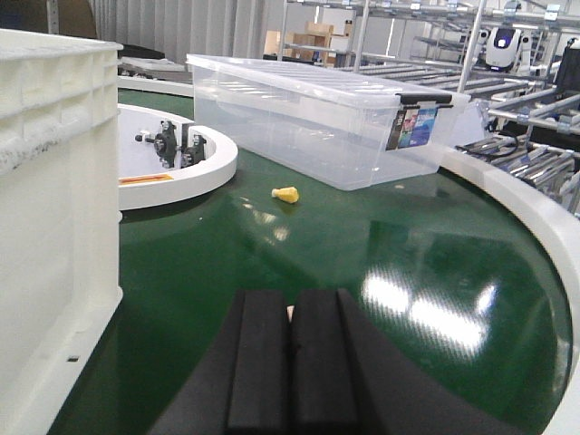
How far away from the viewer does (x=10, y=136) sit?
20.3 centimetres

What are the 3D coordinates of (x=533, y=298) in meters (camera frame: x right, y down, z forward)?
(0.282, 0.110, 0.524)

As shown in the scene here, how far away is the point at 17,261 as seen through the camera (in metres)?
0.247

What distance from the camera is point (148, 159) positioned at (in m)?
1.047

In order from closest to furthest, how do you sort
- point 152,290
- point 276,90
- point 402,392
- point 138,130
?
point 402,392 → point 152,290 → point 276,90 → point 138,130

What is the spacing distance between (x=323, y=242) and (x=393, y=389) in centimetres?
51.7

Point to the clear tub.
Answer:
(326,119)

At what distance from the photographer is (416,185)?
0.885 meters

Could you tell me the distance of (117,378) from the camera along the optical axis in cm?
33.2

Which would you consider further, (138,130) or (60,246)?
(138,130)

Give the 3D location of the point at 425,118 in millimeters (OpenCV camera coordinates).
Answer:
(263, -167, 871)

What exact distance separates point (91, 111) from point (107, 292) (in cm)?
17.2

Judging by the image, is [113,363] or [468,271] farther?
[468,271]

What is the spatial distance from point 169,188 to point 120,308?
0.246 meters

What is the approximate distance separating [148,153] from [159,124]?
73mm

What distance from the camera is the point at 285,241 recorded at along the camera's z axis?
0.582 m

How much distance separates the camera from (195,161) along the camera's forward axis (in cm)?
93.6

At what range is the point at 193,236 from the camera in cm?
55.8
